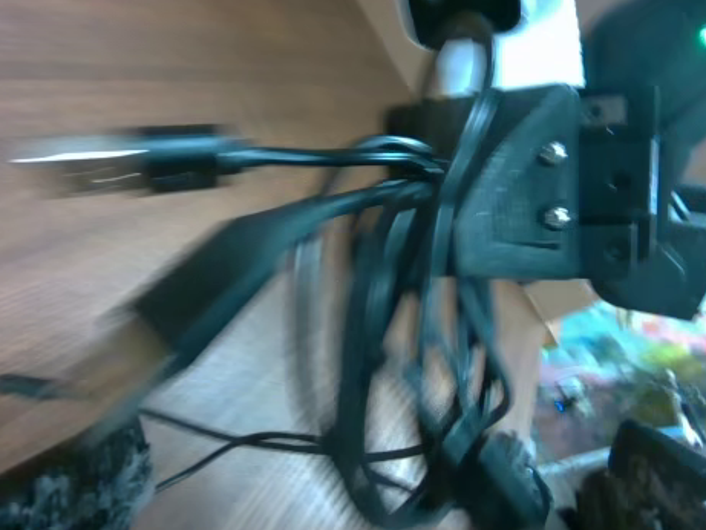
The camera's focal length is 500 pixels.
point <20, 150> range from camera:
285 mm
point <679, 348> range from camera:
2168 mm
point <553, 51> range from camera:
161 mm
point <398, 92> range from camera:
824 mm
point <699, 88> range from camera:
180 mm
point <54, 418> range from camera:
242 mm
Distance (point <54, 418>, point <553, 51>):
266 mm
